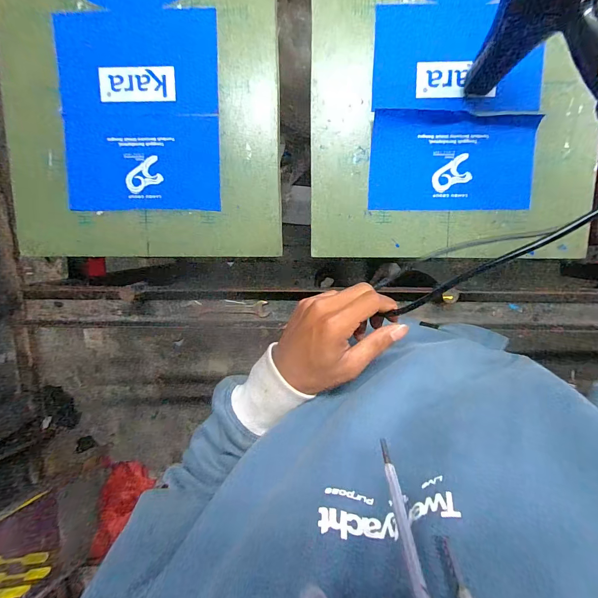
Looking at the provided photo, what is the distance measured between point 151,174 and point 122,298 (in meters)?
0.217

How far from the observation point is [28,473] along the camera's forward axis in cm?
142.4

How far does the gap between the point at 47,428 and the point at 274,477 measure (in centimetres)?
167.3

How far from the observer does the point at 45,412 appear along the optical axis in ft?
4.900

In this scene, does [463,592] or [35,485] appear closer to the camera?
[463,592]

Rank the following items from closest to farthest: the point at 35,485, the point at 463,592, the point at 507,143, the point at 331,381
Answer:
the point at 463,592 < the point at 331,381 < the point at 507,143 < the point at 35,485

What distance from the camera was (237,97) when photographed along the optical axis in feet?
1.667

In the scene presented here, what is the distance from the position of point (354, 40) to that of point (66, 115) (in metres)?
0.470

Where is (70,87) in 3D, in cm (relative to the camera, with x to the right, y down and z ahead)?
(-35.9, -33.8, 52.5)

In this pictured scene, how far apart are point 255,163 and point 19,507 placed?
165.2 cm

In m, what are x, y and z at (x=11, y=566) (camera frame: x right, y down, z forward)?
(-1.034, 0.958, 1.299)

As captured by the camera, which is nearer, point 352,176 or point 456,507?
point 456,507

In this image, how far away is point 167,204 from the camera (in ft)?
1.828

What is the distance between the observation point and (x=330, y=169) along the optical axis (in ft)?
1.690

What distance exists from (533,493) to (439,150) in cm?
46.8

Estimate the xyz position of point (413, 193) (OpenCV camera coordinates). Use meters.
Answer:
(0.186, -0.172, 0.513)

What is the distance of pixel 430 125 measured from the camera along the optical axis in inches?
19.04

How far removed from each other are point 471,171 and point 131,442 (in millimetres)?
1736

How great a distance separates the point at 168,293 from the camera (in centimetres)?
57.5

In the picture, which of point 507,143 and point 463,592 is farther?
point 507,143

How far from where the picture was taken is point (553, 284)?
0.517 meters

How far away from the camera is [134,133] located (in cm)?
53.8

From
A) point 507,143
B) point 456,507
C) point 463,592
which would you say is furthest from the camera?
point 507,143
